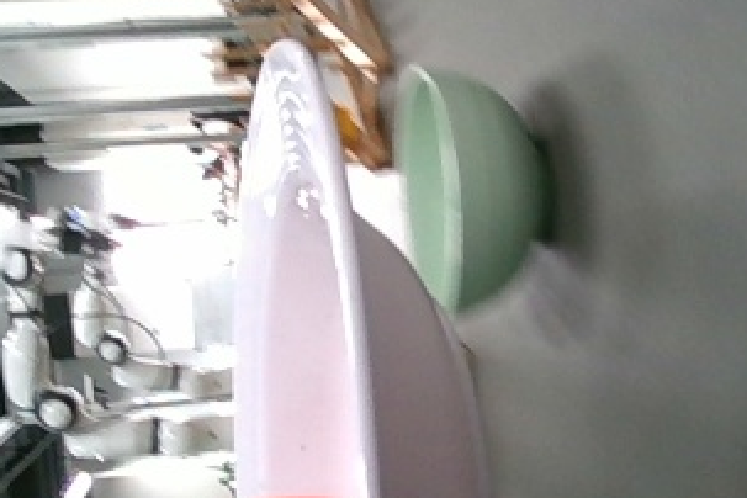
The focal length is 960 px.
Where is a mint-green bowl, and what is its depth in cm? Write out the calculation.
Position in the image: (472, 163)
Endpoints: (454, 75), (492, 293)
Span in the image = √((492 - 454)² + (293 - 75)²) = 221 px
Real span ≈ 11.2 cm
Distance = focal length × real span / span in the image = 960 × 11.2 / 221 = 48.7 cm
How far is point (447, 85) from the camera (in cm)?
47.8
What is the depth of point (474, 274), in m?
0.459
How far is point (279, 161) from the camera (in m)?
0.251
